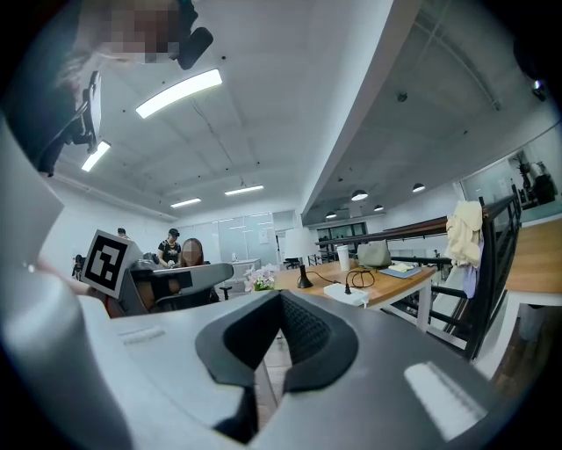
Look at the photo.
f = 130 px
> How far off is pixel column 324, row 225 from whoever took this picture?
6.438 m
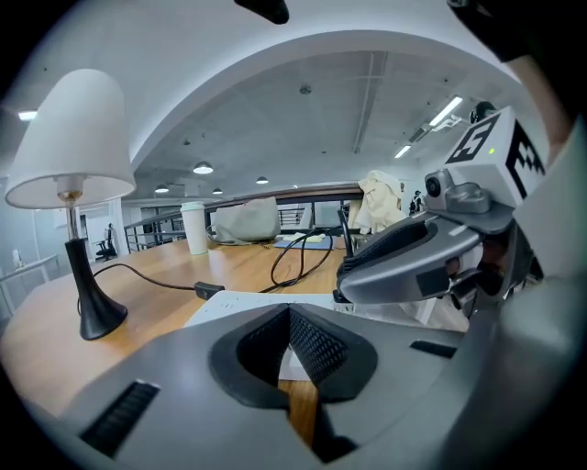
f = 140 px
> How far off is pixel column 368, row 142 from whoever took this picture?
3.928 m
